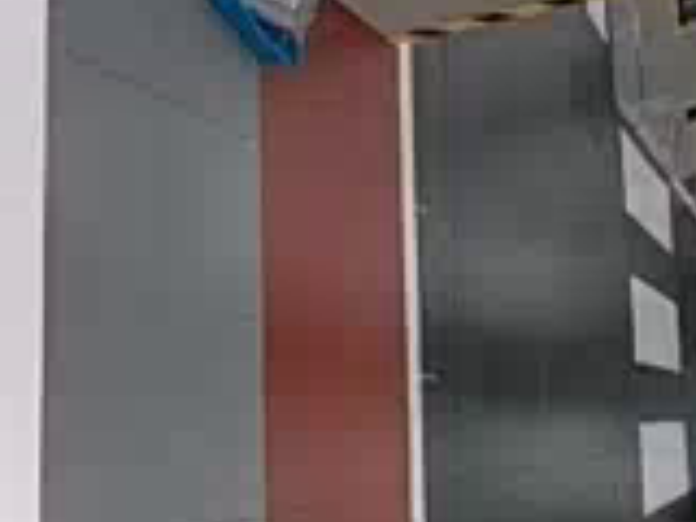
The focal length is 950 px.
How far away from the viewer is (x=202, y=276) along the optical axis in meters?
1.87

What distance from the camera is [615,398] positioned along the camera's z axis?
18.557ft

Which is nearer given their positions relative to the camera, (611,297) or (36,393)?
(36,393)

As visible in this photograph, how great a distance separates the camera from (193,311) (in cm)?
182.8

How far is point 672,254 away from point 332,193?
6.20m

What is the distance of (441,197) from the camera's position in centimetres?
324.1

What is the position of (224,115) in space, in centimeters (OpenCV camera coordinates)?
(-27.0, -31.0, 201.0)

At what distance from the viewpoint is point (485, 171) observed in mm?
3720

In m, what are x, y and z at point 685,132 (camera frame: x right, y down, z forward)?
(2.578, -1.004, 8.085)

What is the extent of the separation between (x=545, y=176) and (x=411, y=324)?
1.96 metres

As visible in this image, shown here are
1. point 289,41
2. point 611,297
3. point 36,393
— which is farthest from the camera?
point 611,297

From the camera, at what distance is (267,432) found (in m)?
2.06

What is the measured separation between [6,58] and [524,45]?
169.63 inches

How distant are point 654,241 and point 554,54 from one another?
9.395ft

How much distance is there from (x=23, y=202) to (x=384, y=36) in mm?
2651

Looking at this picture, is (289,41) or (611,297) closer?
(289,41)

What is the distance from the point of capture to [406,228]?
2.94 m

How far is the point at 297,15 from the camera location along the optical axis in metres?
2.07

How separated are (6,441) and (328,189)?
217.1cm

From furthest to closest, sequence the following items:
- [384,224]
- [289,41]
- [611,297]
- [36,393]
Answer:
[611,297]
[384,224]
[289,41]
[36,393]

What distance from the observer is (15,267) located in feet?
1.04

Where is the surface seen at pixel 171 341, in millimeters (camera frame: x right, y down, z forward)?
(-336, 152, 1754)
